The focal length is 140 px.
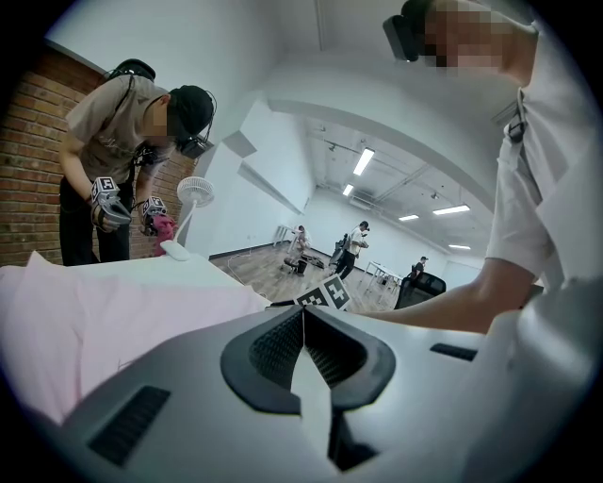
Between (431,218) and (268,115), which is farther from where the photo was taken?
(431,218)

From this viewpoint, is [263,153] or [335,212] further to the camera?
[335,212]

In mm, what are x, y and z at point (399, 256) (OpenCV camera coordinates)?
(3704, 708, 4762)

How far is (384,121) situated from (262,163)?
1706 mm

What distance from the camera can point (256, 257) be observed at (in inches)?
113.70

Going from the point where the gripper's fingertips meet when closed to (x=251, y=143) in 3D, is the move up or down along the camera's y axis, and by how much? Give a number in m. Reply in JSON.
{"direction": "up", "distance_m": 1.029}

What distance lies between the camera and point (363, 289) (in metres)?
3.502

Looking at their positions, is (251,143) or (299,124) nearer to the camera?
(251,143)

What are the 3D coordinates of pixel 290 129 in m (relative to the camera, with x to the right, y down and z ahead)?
(-0.213, -1.979, 2.243)

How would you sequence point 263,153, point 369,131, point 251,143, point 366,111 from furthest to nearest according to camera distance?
point 263,153 → point 251,143 → point 369,131 → point 366,111

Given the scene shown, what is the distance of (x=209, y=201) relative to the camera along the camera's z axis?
1.644 ft

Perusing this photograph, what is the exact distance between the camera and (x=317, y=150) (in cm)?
350.4

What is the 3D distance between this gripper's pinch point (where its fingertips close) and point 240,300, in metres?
0.328

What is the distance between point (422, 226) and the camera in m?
4.864

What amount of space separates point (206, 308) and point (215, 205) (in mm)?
1435

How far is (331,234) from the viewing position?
516.5 cm

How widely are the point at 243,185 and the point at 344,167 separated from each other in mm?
3076

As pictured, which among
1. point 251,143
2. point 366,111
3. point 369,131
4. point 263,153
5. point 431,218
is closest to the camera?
point 366,111

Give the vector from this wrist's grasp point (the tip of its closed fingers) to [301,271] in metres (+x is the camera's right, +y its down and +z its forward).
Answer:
(-0.014, 0.661, 2.851)

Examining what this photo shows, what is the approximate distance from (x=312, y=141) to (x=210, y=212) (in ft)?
10.028

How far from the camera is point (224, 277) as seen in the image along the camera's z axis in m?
0.423

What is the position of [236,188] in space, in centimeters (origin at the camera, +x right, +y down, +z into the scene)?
(-95.2, -71.0, 188.1)

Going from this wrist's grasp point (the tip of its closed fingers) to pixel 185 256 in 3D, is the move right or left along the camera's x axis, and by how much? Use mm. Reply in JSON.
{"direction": "left", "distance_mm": 402}

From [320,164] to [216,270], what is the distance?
4.587 m

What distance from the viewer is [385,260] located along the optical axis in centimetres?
483.9

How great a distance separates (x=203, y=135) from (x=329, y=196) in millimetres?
4690

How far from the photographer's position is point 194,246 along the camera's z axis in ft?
4.306
